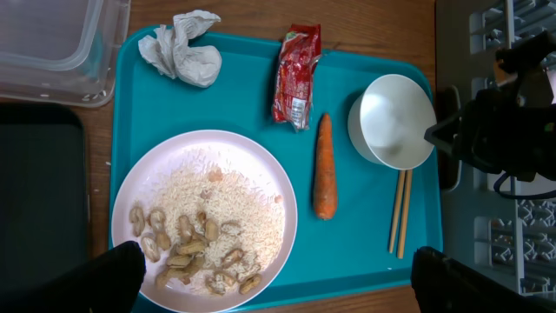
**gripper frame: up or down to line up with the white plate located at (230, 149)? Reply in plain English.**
For pointing at the white plate located at (230, 149), the required vertical shift in gripper coordinates is down.

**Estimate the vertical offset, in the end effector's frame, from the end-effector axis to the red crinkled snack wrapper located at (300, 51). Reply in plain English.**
The up/down move of the end effector in its own frame that lines it up with the red crinkled snack wrapper located at (300, 51) is 3.7 cm up.

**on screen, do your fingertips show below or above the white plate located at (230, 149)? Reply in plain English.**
In the image, the fingertips are below the white plate located at (230, 149).

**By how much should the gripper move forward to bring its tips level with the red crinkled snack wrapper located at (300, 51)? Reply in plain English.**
The remaining forward travel before the fingers are even with the red crinkled snack wrapper is 28.8 cm.

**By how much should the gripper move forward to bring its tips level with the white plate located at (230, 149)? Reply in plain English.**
The remaining forward travel before the fingers are even with the white plate located at (230, 149) is 21.2 cm.

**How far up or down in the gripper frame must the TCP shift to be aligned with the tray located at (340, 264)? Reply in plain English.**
The TCP, moving up or down in the gripper frame to center on the tray located at (340, 264), needs to go 20.6 cm down.

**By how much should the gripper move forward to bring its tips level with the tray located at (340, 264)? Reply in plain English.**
The remaining forward travel before the fingers are even with the tray is 18.9 cm.

